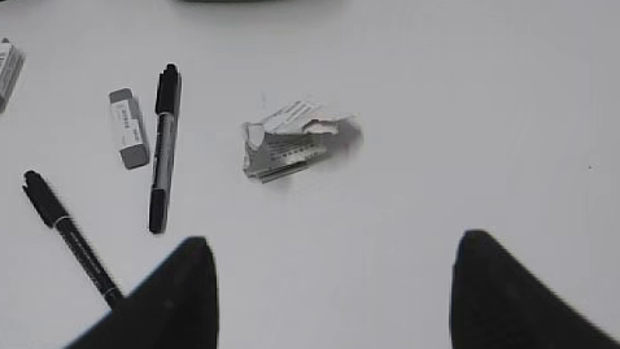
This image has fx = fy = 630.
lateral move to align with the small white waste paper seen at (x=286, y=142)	left: 27 millimeters
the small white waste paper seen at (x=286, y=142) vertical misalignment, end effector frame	down: 92 millimeters
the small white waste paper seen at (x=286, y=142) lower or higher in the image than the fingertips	higher
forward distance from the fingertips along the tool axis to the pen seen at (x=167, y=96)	326 millimeters
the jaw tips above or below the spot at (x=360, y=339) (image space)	above
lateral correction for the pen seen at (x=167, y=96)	left
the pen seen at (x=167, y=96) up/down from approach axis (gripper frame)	down: 78 millimeters
